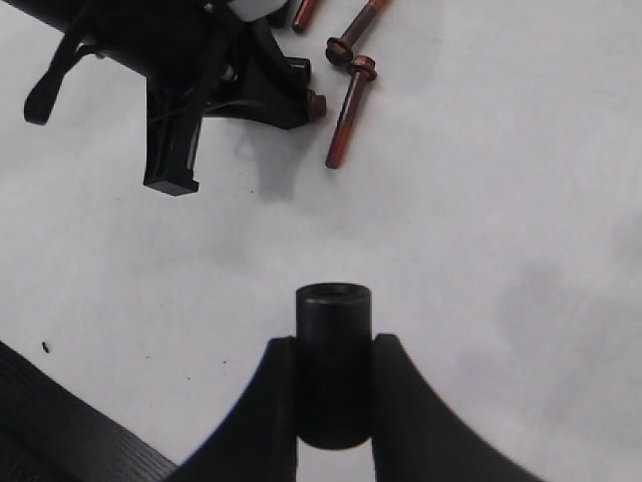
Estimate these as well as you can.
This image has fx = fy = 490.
The black sleeve at x=333, y=311 closer than the spot at x=59, y=254?
Options: No | Yes
-> Yes
What's the distance to the spot at x=121, y=227 from the camera position?
Options: 0.34 m | 0.17 m
-> 0.34 m
From where the camera sits, does the spot at x=172, y=42 lie nearer than the spot at x=376, y=328?
Options: Yes | No
-> Yes
Estimate the camera's range to the spot at x=337, y=144.
Options: 0.31 m | 0.49 m | 0.20 m
-> 0.31 m
